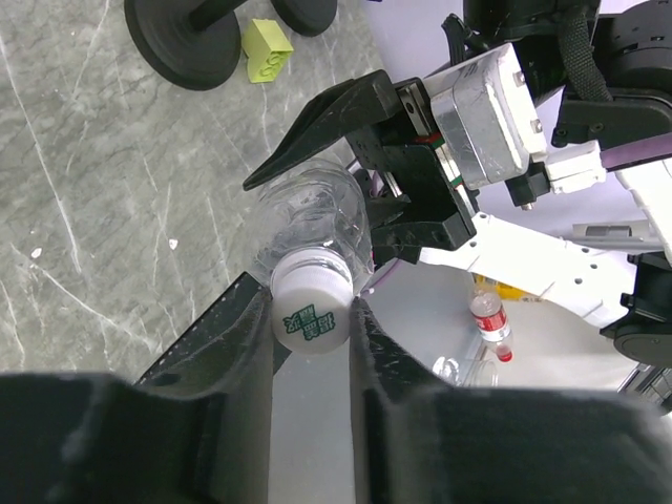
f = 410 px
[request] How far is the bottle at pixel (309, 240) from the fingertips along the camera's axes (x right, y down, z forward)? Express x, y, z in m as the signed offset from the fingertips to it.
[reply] [-0.005, -0.023, 0.021]
